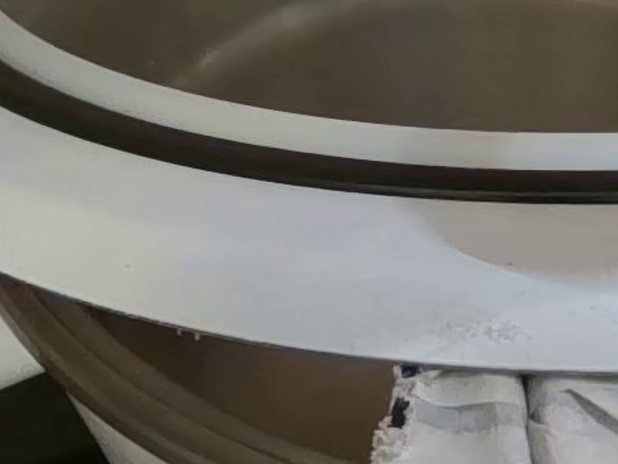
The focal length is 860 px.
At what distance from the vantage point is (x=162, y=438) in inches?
5.84

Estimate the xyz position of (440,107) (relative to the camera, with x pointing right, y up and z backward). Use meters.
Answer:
(0.044, 0.041, -0.283)

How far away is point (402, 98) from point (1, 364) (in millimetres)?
143

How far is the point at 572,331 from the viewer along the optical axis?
89mm

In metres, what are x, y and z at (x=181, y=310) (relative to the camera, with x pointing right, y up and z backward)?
(-0.014, -0.009, -0.098)

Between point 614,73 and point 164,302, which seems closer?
point 164,302

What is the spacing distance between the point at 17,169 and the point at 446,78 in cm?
19.3

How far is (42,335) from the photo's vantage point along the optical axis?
16.4cm

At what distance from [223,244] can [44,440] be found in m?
0.221

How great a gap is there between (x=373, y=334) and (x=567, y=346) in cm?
2.1

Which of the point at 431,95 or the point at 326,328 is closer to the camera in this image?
the point at 326,328

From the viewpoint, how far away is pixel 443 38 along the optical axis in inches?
11.36

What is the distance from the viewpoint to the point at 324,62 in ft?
0.921

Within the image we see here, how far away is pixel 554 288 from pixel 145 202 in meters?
0.049

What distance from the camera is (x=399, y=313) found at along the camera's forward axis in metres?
0.094

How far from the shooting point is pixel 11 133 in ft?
0.396

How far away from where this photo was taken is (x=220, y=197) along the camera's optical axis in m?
0.105

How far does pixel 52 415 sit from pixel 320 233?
0.230 meters

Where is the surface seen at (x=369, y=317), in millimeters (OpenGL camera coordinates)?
(7, -9, -94)

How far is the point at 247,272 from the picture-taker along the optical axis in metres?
0.098
